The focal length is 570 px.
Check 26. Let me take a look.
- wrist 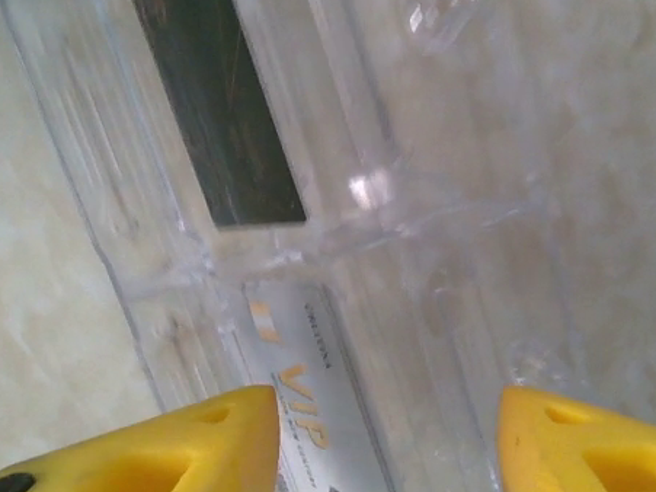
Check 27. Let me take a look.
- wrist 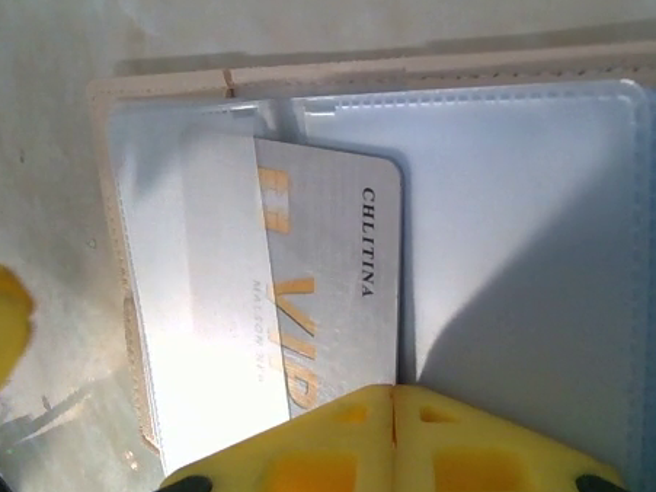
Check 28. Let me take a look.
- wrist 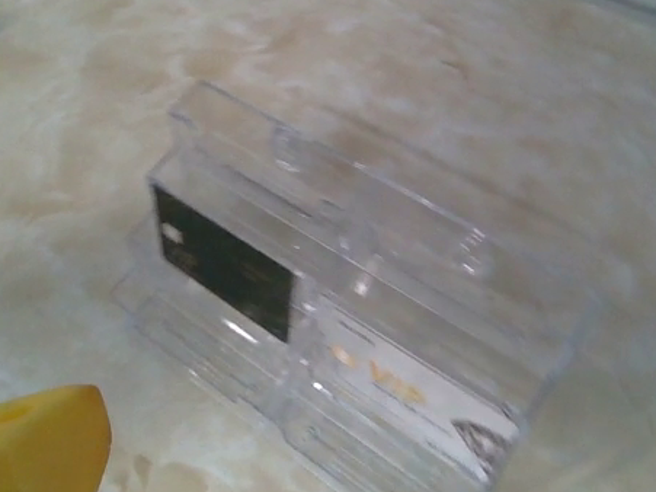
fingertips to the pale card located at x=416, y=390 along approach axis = 10 cm
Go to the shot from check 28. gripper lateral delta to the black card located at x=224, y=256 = left 7 cm
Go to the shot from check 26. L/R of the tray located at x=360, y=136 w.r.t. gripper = left
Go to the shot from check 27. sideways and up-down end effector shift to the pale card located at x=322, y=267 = left 1 cm, up 2 cm
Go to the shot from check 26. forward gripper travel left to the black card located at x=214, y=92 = 7 cm
